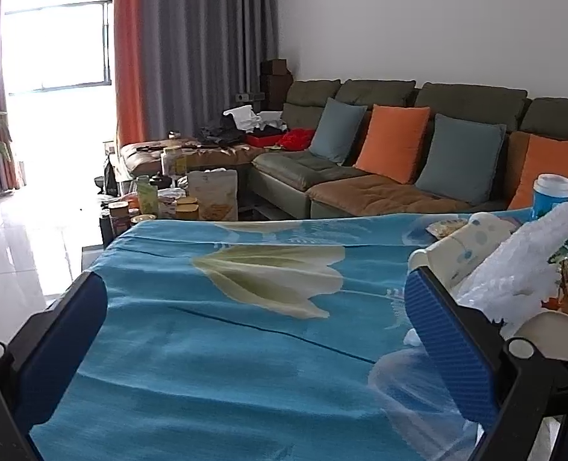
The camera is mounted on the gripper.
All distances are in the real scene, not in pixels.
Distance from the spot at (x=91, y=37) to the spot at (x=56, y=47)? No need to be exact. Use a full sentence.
A straight line from the spot at (x=56, y=47) to the spot at (x=91, y=37) would be 0.4 m long.
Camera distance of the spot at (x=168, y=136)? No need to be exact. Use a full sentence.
Relative to the camera, the spot at (x=168, y=136) sits at a depth of 3.5 m.
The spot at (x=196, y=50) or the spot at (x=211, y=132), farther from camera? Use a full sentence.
Between the spot at (x=196, y=50) and the spot at (x=211, y=132), the object deeper in the scene is the spot at (x=196, y=50).
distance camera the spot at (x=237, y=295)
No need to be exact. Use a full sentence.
From where the picture was taken, the spot at (x=237, y=295) is about 0.3 m away.
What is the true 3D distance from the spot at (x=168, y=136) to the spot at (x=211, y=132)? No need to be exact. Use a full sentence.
The 3D distance between the spot at (x=168, y=136) and the spot at (x=211, y=132) comes to 0.9 m.
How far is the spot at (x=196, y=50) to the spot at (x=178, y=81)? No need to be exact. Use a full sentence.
Measured point to point, the spot at (x=196, y=50) and the spot at (x=178, y=81) are 0.4 m apart.
